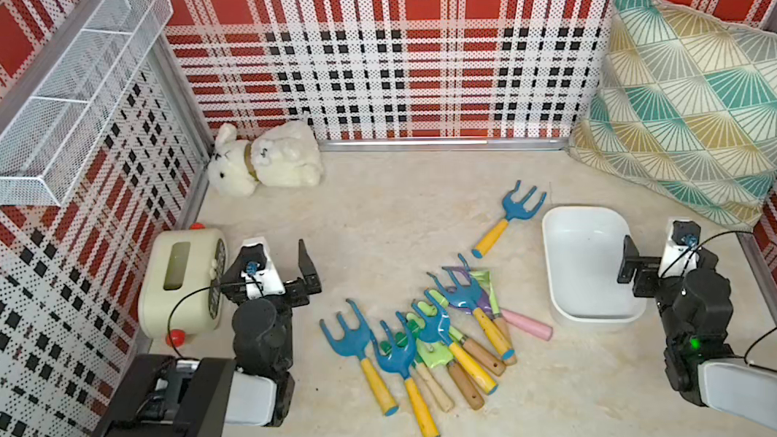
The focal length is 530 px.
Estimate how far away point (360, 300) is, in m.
0.982
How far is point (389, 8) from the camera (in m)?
1.026
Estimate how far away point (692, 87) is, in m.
0.922
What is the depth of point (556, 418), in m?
0.856
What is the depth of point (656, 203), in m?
1.117
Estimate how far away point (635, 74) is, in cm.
98.1
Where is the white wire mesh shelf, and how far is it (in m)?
(44, 149), 0.707 m
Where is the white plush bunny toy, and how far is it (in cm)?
(284, 153), 106.9 cm
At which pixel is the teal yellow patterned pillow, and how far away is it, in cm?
(683, 103), 94.0 cm
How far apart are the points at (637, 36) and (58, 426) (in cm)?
112.4
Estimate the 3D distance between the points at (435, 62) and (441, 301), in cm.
50.1
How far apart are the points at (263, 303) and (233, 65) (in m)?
0.619
